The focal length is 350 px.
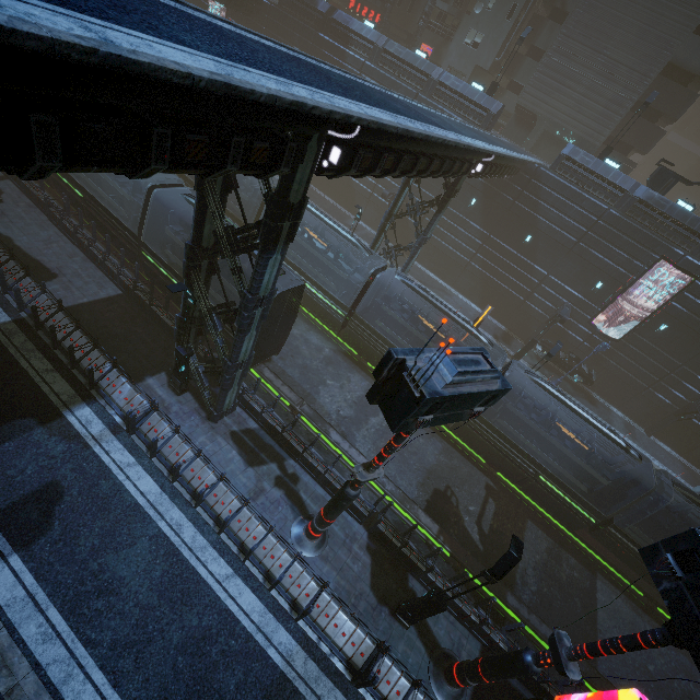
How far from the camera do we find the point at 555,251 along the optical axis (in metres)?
28.9

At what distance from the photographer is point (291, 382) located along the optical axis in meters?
19.0

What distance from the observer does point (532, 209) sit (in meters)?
28.5

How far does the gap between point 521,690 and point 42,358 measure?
2103cm

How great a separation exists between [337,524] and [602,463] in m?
14.0

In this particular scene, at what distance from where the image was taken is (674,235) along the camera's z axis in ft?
81.8

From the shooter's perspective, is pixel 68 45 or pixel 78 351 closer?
pixel 68 45

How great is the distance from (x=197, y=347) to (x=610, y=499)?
823 inches

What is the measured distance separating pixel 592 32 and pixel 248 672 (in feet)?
159

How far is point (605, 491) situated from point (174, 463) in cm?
2054

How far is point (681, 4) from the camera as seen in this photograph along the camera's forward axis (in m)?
27.5

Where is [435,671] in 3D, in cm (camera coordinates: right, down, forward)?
(278, 1040, 1134)

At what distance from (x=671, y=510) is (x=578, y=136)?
33.5m

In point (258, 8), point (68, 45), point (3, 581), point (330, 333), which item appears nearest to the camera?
point (68, 45)

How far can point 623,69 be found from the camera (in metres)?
30.5

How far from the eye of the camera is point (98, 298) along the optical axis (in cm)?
1630

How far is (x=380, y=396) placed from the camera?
719 centimetres

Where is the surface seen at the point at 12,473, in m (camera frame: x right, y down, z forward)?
(-10.15, 3.70, 10.53)

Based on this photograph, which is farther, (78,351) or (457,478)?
(457,478)

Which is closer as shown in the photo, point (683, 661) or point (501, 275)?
point (683, 661)

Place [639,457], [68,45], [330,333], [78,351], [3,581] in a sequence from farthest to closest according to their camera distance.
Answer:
[330,333]
[639,457]
[78,351]
[3,581]
[68,45]

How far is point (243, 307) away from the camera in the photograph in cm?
1047

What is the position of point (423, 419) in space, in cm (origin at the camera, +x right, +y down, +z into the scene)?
(143, 135, 679)
